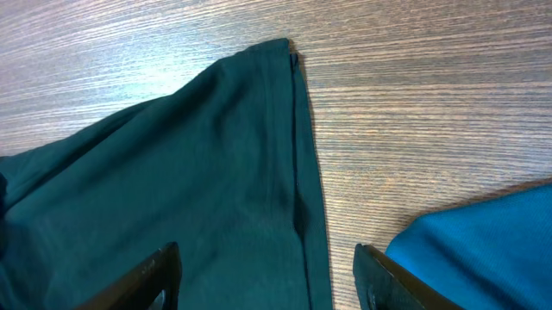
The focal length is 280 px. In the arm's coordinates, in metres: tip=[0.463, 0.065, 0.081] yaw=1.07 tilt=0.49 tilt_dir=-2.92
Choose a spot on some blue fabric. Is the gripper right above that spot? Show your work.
Blue fabric: pixel (474, 249)
Spot straight below the gripper: (320, 200)
Error right in the picture ≈ 0.083 m
Error up in the picture ≈ -0.017 m
Picture right, in the arm's axes = (cos(yaw), sin(yaw)) = (cos(1.07), sin(1.07)) = (0.480, 0.877)
Picture up, in the arm's axes = (-sin(yaw), cos(yaw)) = (-0.877, 0.480)
Move = error right * picture right + error up * picture up = 0.083 * (0.480, 0.877) + (-0.017) * (-0.877, 0.480) = (0.055, 0.065) m
New position = tip + move = (0.463, 0.065) + (0.055, 0.065) = (0.518, 0.130) m
Length of the move = sqrt(0.055^2 + 0.065^2) = 0.085 m
Lined up (within 0.02 m)? 0.085 >= 0.02, so no
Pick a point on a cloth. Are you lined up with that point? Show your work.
Cloth: pixel (188, 172)
Spot straight below the gripper: (320, 200)
Error right in the picture ≈ -0.102 m
Error up in the picture ≈ 0.012 m
Picture right, in the arm's axes = (cos(yaw), sin(yaw)) = (cos(1.07), sin(1.07)) = (0.480, 0.877)
Picture up, in the arm's axes = (-sin(yaw), cos(yaw)) = (-0.877, 0.480)
Move = error right * picture right + error up * picture up = -0.102 * (0.480, 0.877) + 0.012 * (-0.877, 0.480) = (-0.059, -0.084) m
New position = tip + move = (0.463, 0.065) + (-0.059, -0.084) = (0.404, -0.019) m
Length of the move = sqrt((-0.059)^2 + (-0.084)^2) = 0.103 m
Lined up (within 0.02 m)? 0.103 >= 0.02, so no
